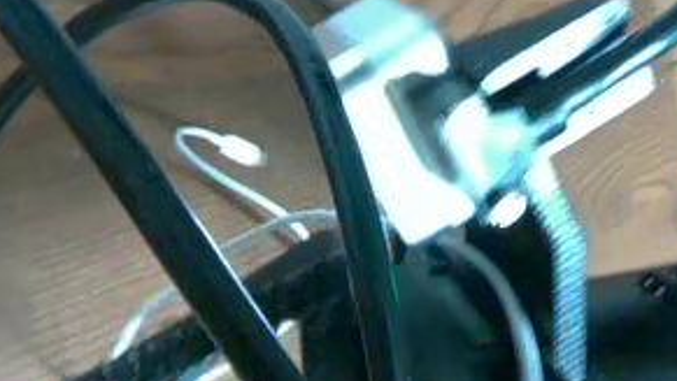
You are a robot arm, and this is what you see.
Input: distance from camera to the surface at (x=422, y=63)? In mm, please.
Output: 129 millimetres
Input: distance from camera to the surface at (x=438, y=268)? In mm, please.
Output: 167 millimetres
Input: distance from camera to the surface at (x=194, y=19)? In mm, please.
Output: 387 millimetres
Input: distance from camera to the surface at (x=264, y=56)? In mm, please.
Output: 413 millimetres
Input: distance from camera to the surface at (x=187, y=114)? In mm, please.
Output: 375 millimetres
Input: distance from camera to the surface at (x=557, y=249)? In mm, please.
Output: 149 millimetres
